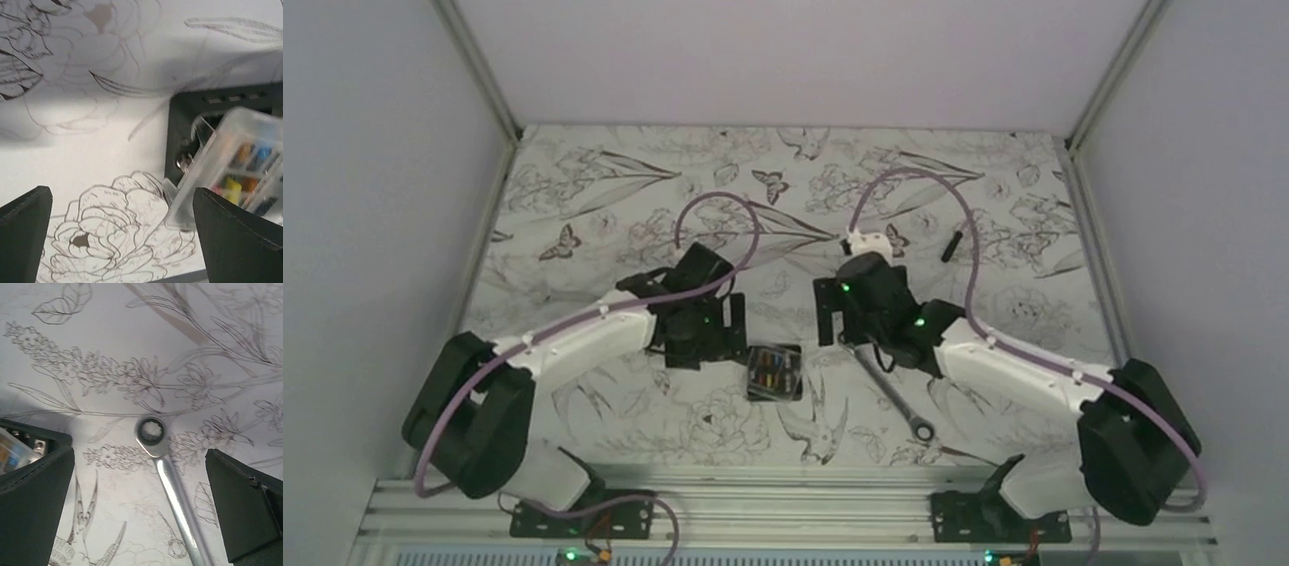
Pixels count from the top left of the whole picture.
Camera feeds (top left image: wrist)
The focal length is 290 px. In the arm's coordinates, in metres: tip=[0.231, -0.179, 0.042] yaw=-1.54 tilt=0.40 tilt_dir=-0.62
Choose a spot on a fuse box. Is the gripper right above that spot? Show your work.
Fuse box: pixel (250, 156)
Where the gripper would land: (98, 154)
Gap right in the image ≈ 0.076 m
Gap up in the image ≈ 0.011 m
Image right, in the arm's axes = (cos(yaw), sin(yaw)) = (cos(-1.54), sin(-1.54)) = (0.031, -1.000)
Image up, in the arm's axes = (-sin(yaw), cos(yaw)) = (1.000, 0.031)
Move = gap right * image right + gap up * image up = 0.076 * (0.031, -1.000) + 0.011 * (1.000, 0.031) = (0.013, -0.076) m
New position = tip + move = (0.231, -0.179) + (0.013, -0.076) = (0.244, -0.255) m
Distance to move = sqrt(0.013^2 + (-0.076)^2) = 0.077 m
Lined up (within 0.02 m)? 0.077 >= 0.02, so no
